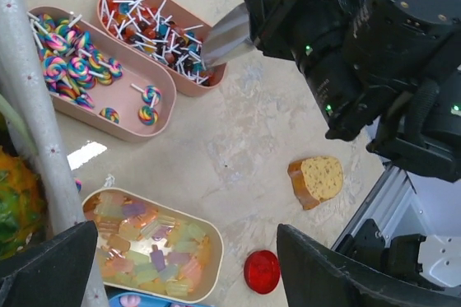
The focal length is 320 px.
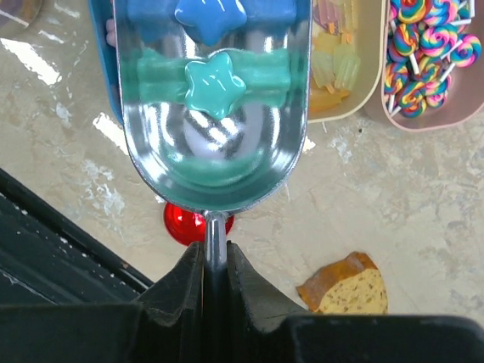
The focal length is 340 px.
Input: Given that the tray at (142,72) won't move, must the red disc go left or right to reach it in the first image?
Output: left
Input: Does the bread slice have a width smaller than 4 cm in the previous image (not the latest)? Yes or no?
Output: No
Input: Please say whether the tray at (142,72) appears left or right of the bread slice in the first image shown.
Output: left
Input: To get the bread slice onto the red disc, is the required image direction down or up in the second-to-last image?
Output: down
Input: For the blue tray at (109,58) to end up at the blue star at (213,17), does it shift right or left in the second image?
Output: right
